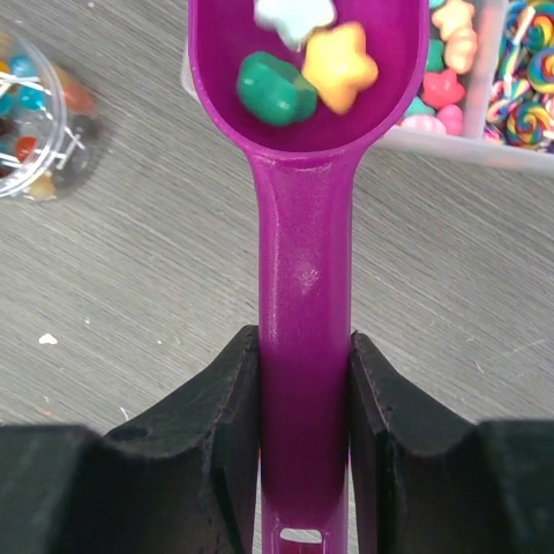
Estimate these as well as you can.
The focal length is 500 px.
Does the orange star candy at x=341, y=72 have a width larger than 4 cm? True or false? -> False.
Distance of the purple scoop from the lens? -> The distance between the lens and the purple scoop is 11.3 cm.
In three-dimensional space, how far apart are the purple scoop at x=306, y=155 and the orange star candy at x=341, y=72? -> The purple scoop at x=306, y=155 and the orange star candy at x=341, y=72 are 2.9 cm apart.
